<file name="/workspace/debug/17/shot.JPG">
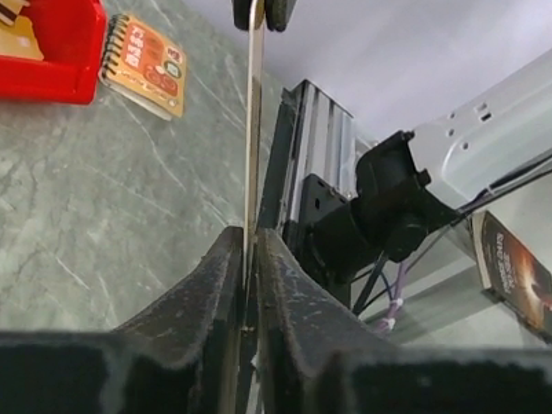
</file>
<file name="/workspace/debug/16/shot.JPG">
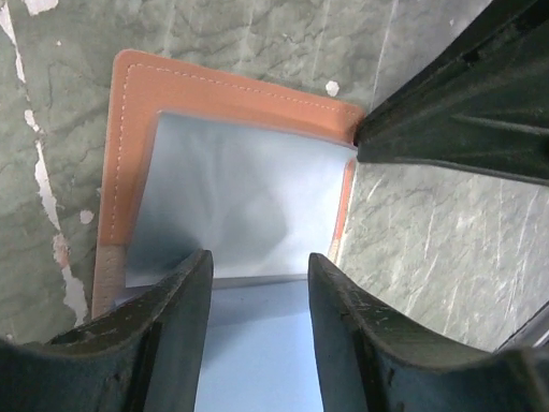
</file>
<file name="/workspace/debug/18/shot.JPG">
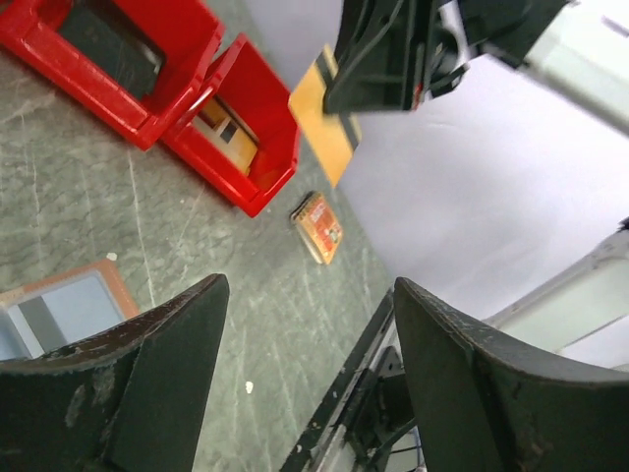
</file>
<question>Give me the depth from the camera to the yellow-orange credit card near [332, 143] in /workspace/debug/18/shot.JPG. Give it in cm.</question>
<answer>27.9 cm.</answer>
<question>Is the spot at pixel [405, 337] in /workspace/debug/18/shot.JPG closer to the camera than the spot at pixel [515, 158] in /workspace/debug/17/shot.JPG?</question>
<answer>Yes.</answer>
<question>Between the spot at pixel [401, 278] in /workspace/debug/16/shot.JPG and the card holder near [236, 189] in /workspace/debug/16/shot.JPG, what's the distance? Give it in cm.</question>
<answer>13.1 cm.</answer>
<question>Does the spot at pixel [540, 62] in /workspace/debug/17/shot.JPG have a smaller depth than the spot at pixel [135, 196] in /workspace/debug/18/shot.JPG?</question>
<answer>No.</answer>
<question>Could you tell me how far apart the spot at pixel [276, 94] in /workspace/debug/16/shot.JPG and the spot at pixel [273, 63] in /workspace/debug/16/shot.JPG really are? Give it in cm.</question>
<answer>1.2 cm.</answer>
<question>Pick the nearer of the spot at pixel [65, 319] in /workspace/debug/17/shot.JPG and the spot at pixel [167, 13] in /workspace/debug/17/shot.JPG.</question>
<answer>The spot at pixel [65, 319] in /workspace/debug/17/shot.JPG.</answer>
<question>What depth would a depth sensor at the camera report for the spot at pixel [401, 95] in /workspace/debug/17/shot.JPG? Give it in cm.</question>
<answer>75.4 cm.</answer>
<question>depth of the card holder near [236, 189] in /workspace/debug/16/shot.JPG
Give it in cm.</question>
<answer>15.3 cm.</answer>
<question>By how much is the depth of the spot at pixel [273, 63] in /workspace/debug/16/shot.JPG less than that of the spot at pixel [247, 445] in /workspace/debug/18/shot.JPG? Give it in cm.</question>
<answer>15.3 cm.</answer>
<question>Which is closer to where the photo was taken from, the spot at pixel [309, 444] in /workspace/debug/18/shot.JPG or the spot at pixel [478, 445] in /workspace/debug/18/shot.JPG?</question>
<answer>The spot at pixel [478, 445] in /workspace/debug/18/shot.JPG.</answer>
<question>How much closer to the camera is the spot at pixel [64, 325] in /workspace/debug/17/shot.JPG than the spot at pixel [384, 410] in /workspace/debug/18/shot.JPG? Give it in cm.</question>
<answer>14.0 cm.</answer>
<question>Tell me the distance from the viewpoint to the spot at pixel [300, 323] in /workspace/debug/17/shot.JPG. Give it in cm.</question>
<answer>8.4 cm.</answer>
